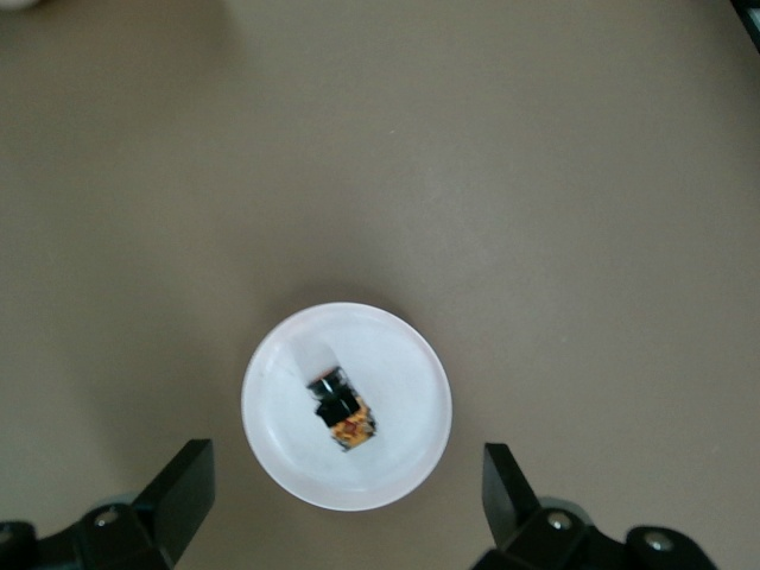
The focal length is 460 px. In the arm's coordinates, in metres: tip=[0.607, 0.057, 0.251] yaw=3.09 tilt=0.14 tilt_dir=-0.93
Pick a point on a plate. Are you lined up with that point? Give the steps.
Plate: pixel (404, 356)
Where the gripper would land: (392, 351)
Error right in the picture ~ 0.010 m
Error up in the picture ~ -0.004 m
Picture right, in the arm's axes = (cos(yaw), sin(yaw)) = (cos(3.09), sin(3.09)) = (-0.999, 0.052)
Picture up, in the arm's axes = (-sin(yaw), cos(yaw)) = (-0.052, -0.999)
Move = error right * picture right + error up * picture up = 0.010 * (-0.999, 0.052) + (-0.004) * (-0.052, -0.999) = (-0.010, 0.005) m
Goal = tip + move = (0.607, 0.057) + (-0.010, 0.005) = (0.597, 0.062) m
Distance to move = sqrt((-0.010)**2 + 0.005**2) = 0.011 m
Lined up (within 0.02 m)? 0.011 < 0.02, so yes
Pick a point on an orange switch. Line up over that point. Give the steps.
Orange switch: pixel (342, 407)
Where the gripper would land: (392, 351)
Error right in the picture ~ -0.042 m
Error up in the picture ~ -0.044 m
Picture right, in the arm's axes = (cos(yaw), sin(yaw)) = (cos(3.09), sin(3.09)) = (-0.999, 0.052)
Picture up, in the arm's axes = (-sin(yaw), cos(yaw)) = (-0.052, -0.999)
Move = error right * picture right + error up * picture up = -0.042 * (-0.999, 0.052) + (-0.044) * (-0.052, -0.999) = (0.044, 0.042) m
Goal = tip + move = (0.607, 0.057) + (0.044, 0.042) = (0.651, 0.099) m
Distance to move = sqrt(0.044**2 + 0.042**2) = 0.061 m
Lined up already (within 0.02 m)? 0.061 >= 0.02, so no
